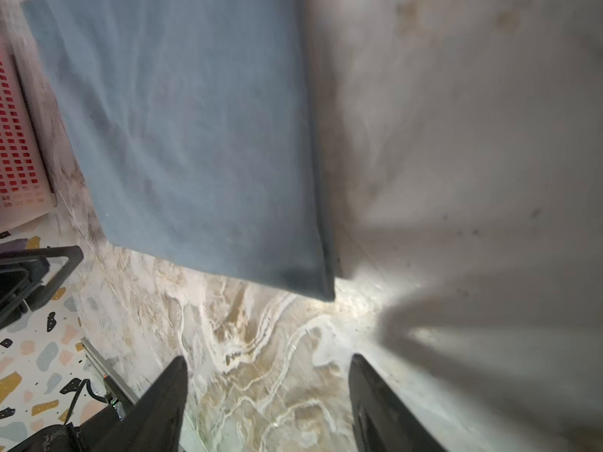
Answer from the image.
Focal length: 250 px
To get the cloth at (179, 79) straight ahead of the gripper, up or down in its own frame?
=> up
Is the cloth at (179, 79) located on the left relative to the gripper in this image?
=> yes
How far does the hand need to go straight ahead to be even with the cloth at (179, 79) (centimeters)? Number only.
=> 6.4
